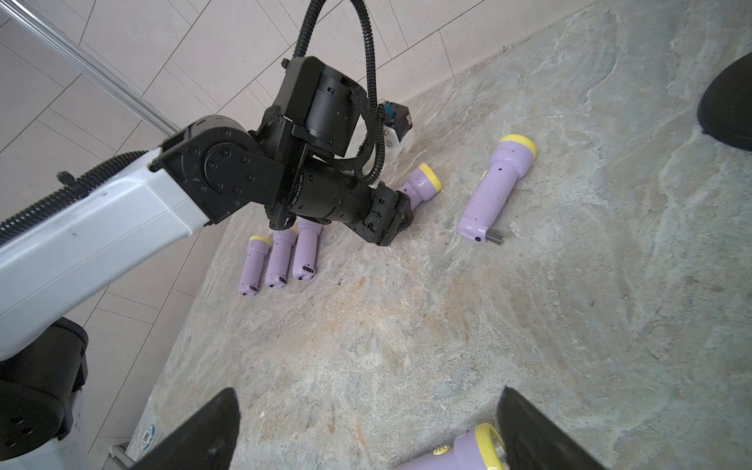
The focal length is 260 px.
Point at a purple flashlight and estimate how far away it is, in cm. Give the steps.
Position in the image: (515, 152)
Endpoints: (477, 241), (518, 135)
Span in pixels = √((518 - 477)² + (241 - 135)²) = 114 px
Actual span ≈ 12.5 cm
Distance = focal length · actual span / span in pixels = 260 · 12.5 / 114 = 28.5 cm
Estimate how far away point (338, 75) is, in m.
0.228
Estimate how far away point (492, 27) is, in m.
0.458
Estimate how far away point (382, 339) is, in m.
0.338
